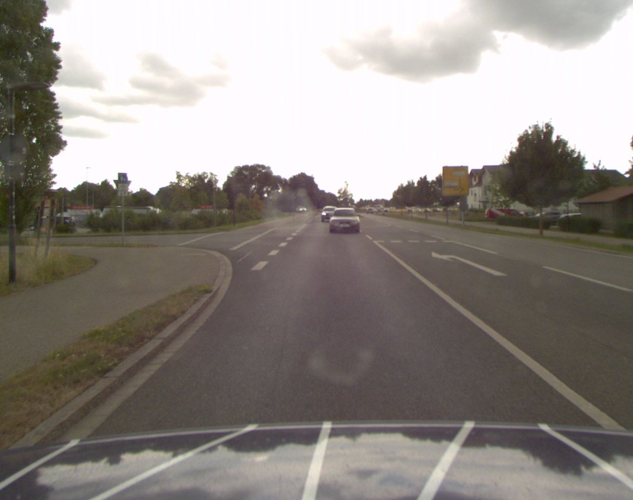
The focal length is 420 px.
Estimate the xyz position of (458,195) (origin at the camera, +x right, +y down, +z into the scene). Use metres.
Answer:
(16.75, -6.57, 48.67)

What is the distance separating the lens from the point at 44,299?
27.2ft

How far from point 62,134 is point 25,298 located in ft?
54.2

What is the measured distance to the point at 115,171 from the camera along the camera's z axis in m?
18.2

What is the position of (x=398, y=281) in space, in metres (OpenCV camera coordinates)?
(1.73, 0.64, 8.89)

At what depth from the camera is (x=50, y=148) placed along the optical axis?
20433mm

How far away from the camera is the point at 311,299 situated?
7.71 metres

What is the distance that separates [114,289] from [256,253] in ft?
21.0

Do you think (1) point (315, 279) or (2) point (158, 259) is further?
(2) point (158, 259)

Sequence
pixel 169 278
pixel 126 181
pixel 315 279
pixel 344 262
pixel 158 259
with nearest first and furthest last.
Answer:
pixel 315 279, pixel 169 278, pixel 344 262, pixel 158 259, pixel 126 181

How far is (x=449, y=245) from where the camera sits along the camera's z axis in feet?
53.5

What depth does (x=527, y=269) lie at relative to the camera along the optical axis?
10.1m

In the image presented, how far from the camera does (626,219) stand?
26.9 m

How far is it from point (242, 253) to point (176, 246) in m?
5.42

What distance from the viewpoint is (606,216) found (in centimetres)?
3128

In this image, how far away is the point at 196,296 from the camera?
8.02m

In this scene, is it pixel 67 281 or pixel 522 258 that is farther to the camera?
pixel 522 258

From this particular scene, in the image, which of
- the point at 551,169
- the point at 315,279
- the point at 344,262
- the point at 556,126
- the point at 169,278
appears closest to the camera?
the point at 315,279

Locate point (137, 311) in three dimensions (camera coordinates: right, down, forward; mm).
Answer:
(-2912, 978, 7108)

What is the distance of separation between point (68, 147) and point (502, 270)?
2143 cm

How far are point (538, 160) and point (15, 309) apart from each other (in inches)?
1027

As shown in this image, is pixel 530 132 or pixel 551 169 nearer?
pixel 551 169

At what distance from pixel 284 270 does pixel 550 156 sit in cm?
2142
